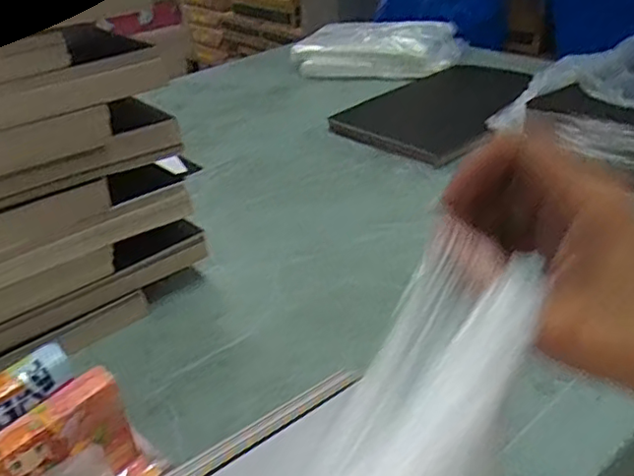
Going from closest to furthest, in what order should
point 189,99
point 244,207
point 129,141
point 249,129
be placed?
point 129,141, point 244,207, point 249,129, point 189,99

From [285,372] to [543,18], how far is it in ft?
5.217

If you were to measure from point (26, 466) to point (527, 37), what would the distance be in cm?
188.3

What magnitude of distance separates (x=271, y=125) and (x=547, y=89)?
49.8 cm

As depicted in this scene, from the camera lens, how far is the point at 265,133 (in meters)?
1.141

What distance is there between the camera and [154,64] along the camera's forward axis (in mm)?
574

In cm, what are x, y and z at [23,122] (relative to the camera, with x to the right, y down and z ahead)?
(-26.8, -10.5, 55.1)

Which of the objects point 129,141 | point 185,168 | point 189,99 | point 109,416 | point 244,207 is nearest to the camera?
point 109,416

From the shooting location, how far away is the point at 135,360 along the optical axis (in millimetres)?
615

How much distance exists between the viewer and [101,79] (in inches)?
21.99

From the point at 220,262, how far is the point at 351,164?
33.8cm

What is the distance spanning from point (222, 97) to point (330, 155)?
40.0 cm

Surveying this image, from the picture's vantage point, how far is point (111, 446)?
1.528ft

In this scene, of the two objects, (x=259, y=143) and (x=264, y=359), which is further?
(x=259, y=143)

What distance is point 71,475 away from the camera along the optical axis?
1.375 ft

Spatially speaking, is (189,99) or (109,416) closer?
(109,416)

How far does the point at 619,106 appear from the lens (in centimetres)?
83.9

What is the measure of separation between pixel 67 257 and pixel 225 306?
0.574 feet

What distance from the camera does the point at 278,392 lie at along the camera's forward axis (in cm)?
56.9

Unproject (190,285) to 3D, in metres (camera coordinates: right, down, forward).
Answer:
(-0.152, 0.057, 0.726)

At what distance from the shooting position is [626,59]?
1.089 meters

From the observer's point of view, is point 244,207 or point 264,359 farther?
point 244,207

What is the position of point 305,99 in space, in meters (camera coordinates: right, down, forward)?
(-0.023, -0.282, 1.233)
